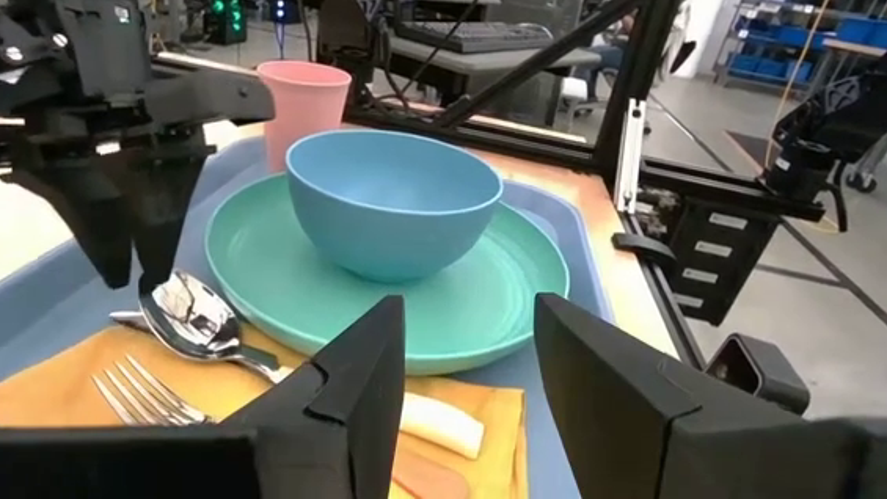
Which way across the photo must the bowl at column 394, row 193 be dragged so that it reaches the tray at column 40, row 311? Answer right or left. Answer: left
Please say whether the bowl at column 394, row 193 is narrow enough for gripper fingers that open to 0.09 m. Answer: no
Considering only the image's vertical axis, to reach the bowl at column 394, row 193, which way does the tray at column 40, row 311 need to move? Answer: up
